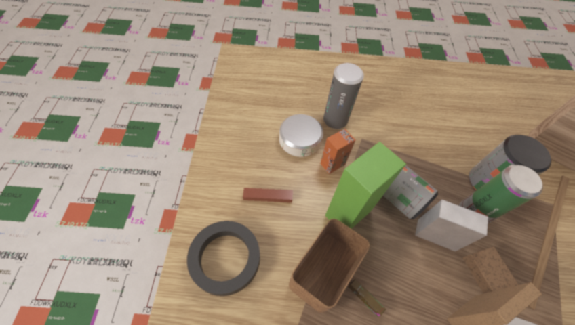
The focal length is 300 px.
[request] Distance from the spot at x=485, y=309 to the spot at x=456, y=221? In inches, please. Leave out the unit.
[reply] 4.6
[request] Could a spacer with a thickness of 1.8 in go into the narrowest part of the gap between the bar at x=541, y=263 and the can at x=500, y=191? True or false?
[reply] true
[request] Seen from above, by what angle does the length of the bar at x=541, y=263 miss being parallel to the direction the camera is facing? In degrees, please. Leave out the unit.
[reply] 32
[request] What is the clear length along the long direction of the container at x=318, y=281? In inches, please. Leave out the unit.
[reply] 4.3
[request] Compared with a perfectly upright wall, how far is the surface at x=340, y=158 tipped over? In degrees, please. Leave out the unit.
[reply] 0
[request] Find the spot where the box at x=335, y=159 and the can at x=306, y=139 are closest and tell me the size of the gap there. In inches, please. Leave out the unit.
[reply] 0.9
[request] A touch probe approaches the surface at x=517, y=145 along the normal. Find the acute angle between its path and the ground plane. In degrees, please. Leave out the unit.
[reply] 90
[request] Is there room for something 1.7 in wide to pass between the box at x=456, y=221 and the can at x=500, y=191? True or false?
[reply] false
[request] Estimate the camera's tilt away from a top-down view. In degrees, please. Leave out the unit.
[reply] 31
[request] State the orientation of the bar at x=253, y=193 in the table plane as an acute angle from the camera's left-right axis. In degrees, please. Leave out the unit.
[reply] 2
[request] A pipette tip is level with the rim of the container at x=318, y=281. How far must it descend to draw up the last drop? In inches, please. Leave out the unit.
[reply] 2.7
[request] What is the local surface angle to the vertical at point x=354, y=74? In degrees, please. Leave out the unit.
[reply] 90
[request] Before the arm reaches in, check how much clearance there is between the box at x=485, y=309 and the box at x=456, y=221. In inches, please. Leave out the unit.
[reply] 2.7
